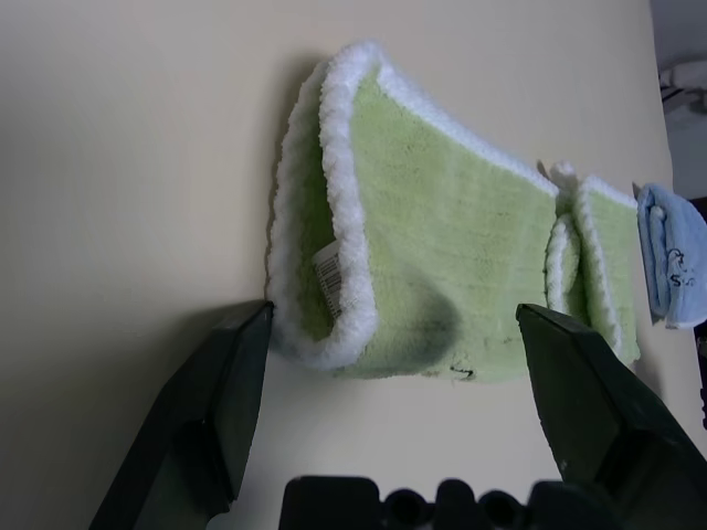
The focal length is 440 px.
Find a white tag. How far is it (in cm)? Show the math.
Position in the image: (325, 260)
Edges: (325, 247), (329, 310)
Size in the image = sqrt((329 - 325)^2 + (310 - 247)^2) = 63 px
True size: about 1.8 cm
Distance from the camera = focal length * true size / size in the image = 440 * 1.8 / 63 = 12.6 cm
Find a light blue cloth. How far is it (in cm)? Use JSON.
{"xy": [671, 226], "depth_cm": 49.4}
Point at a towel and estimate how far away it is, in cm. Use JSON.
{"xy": [421, 226], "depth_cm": 16.5}
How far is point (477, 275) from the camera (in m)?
0.19
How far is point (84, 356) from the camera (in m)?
0.10
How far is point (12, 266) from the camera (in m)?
0.09
